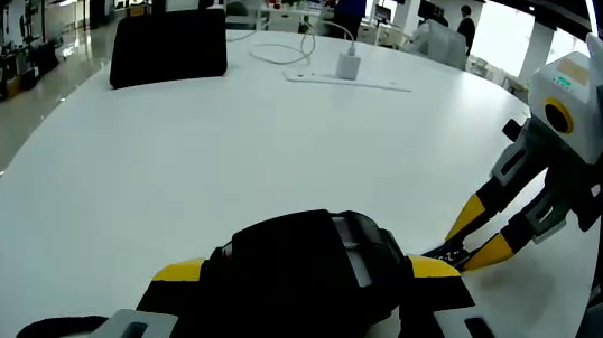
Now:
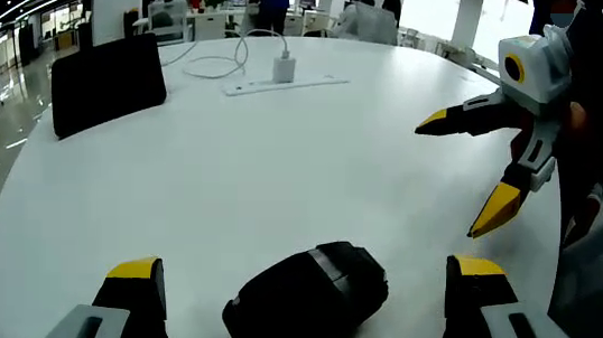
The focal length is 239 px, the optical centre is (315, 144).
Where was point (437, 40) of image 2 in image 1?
[505, 75]
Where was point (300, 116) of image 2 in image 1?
[357, 112]
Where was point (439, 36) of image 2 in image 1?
[507, 71]
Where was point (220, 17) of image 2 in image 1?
[295, 16]
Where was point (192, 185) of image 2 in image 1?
[230, 149]
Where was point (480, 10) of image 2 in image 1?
[548, 49]
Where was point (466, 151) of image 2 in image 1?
hidden
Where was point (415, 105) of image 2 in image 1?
[473, 132]
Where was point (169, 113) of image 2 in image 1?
[227, 86]
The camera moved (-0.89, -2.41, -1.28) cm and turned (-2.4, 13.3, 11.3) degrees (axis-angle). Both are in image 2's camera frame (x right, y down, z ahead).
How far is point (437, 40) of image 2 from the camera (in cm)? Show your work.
Same point in image 1: (505, 75)
Lens distortion: too large to triangulate
Depth ≈ 496.4 cm
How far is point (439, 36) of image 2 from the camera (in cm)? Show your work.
Same point in image 1: (507, 71)
Lens distortion: too large to triangulate
Depth ≈ 503.7 cm
